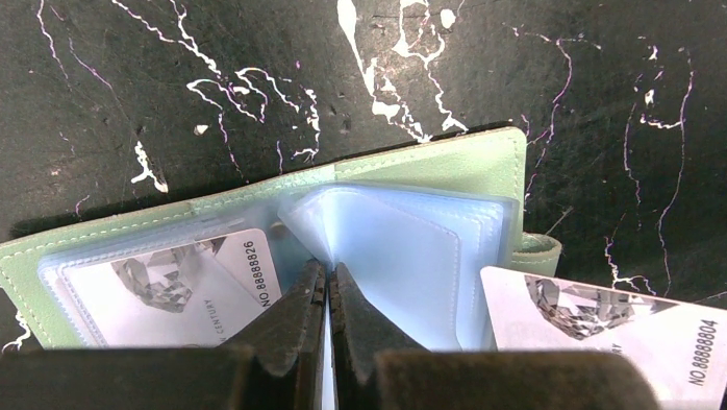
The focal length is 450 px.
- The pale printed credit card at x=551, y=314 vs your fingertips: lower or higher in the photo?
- lower
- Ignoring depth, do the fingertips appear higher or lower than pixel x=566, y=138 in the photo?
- lower
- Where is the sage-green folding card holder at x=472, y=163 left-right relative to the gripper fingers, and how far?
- 45mm to the right
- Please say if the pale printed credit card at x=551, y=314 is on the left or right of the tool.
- right
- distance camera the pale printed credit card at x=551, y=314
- ~113mm
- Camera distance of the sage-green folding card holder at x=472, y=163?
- ~137mm
